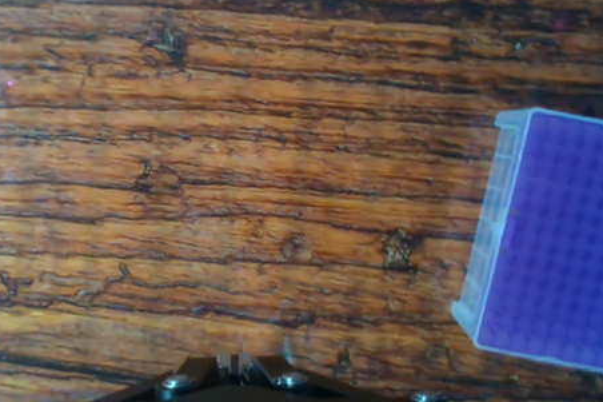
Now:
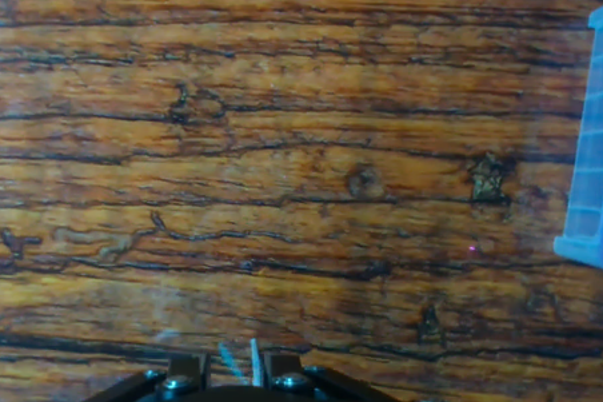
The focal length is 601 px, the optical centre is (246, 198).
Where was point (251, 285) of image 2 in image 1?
[200, 326]
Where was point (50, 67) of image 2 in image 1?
[37, 142]
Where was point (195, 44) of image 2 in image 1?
[157, 127]
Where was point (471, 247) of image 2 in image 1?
[382, 306]
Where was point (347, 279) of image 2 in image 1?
[278, 326]
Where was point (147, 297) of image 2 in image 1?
[115, 331]
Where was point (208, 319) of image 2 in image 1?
[165, 351]
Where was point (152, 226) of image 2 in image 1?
[120, 275]
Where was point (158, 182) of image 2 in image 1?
[125, 239]
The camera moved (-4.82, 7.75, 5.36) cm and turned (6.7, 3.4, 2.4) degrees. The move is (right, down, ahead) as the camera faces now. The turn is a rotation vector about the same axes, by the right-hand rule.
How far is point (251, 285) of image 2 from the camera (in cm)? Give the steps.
Match in image 1: (200, 326)
Lens distortion: small
With the camera's turn undone = (200, 326) rotated by (-6.7, -3.4, -2.4) degrees = (169, 405)
Disparity in y = 405 - 285 = 120 px
Pixels from centre = 405 - 198 = 207 px
Depth = (focal length × move down - pixels from centre × move ahead) / disparity = (601 × 7.75 - 207 × 5.36) / 120 = (4657.75 - 1109.52) / 120 = 3548.23 / 120 = 29.6 cm
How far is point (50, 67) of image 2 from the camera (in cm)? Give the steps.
Match in image 1: (37, 142)
Lens distortion: small
With the camera's turn undone = (37, 142) rotated by (-6.7, -3.4, -2.4) degrees = (-4, 222)
Disparity in y = 222 - 67 = 155 px
Pixels from centre = 222 - 198 = 24 px
Depth = (focal length × move down - pixels from centre × move ahead) / disparity = (601 × 7.75 - 24 × 5.36) / 155 = (4657.75 - 128.64) / 155 = 4529.11 / 155 = 29.2 cm
